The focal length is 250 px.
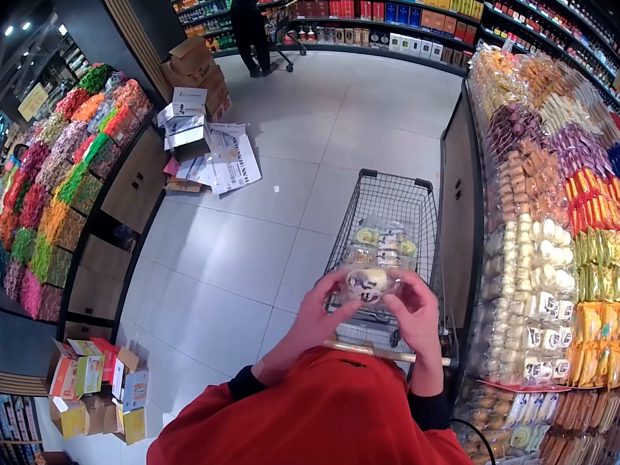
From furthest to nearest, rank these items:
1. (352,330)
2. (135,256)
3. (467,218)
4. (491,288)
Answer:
1. (135,256)
2. (352,330)
3. (467,218)
4. (491,288)

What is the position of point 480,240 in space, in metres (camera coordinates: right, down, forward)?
(0.793, 0.030, 0.958)

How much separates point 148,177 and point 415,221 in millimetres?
2239

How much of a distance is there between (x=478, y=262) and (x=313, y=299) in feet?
3.04

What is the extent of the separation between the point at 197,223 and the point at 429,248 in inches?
69.78

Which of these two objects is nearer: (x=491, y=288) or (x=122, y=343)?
(x=491, y=288)

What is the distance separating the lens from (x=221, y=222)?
6.376ft

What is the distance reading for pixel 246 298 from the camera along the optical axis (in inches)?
66.53

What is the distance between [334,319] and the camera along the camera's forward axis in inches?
14.16

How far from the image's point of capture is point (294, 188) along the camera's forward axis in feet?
6.62

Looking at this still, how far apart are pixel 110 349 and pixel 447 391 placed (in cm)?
239.5

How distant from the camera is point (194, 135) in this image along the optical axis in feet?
6.50

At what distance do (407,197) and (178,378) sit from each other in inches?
79.55

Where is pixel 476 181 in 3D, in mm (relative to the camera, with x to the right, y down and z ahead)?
(884, -284, 1084)

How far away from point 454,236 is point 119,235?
2798mm

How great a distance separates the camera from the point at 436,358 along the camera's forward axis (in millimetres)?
335

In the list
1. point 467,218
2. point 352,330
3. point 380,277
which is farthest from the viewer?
point 352,330

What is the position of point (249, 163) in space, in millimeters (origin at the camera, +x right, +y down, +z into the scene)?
(-536, -613, 2104)

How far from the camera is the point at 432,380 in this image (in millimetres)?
332

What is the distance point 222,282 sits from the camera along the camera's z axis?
1760 mm

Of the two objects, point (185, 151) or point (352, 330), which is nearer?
point (352, 330)

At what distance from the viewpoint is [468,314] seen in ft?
2.83

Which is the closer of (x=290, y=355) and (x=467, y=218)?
(x=290, y=355)
